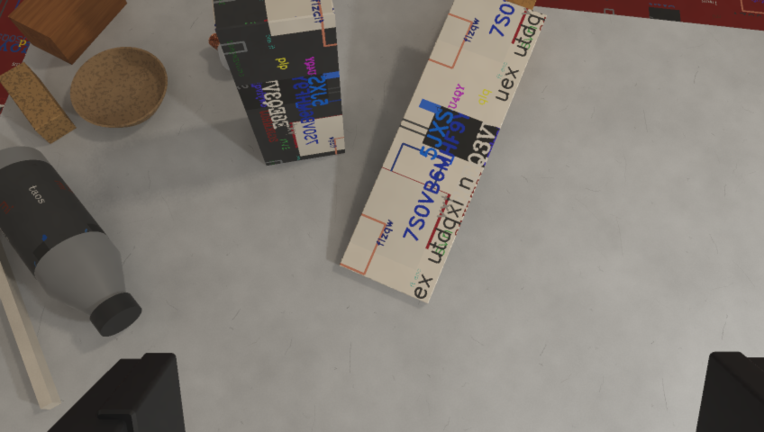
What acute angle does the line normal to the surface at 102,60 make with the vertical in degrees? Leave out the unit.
61
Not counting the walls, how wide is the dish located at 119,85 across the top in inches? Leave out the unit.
3
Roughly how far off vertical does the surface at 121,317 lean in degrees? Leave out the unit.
1
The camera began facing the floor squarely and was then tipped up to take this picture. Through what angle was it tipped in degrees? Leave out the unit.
21
